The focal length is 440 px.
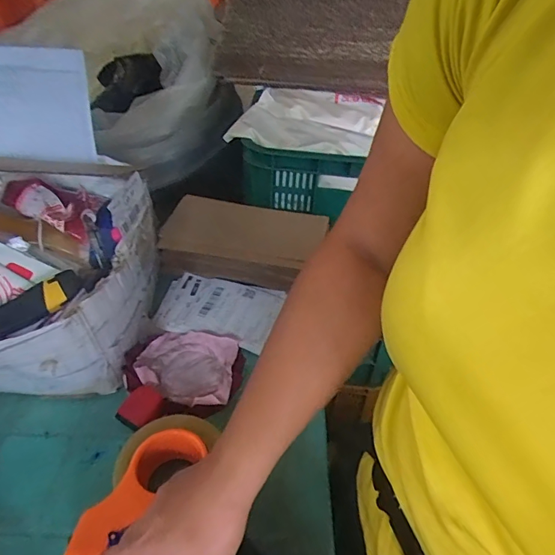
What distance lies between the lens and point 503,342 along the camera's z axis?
0.172 metres

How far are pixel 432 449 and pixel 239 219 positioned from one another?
55.0cm

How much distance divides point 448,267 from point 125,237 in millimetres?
465

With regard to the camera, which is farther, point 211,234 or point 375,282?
point 211,234

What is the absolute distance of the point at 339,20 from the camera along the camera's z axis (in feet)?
2.558

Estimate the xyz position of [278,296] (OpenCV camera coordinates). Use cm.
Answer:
(0.1, 3.0, 70.1)

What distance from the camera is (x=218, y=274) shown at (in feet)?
2.380

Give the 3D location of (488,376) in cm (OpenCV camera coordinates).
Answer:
(8.4, 4.0, 17.5)

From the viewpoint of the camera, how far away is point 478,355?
0.179 m

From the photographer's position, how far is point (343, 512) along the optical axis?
52.2 cm

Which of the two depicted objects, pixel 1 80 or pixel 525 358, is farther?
pixel 1 80

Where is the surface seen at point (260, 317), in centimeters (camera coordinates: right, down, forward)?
(-2.6, 6.0, 65.7)

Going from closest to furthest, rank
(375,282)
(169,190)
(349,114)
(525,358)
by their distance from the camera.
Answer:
(525,358) → (375,282) → (349,114) → (169,190)

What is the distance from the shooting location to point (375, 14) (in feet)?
2.565

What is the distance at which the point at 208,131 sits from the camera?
947 mm

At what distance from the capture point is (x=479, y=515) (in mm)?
222

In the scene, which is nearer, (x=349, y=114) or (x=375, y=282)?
(x=375, y=282)

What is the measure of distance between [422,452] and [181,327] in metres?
0.459

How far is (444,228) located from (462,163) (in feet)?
0.096

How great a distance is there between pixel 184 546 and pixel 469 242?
277 mm

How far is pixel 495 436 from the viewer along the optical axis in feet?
0.568

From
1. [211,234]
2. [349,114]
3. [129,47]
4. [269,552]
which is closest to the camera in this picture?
[269,552]

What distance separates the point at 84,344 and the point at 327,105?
0.597m
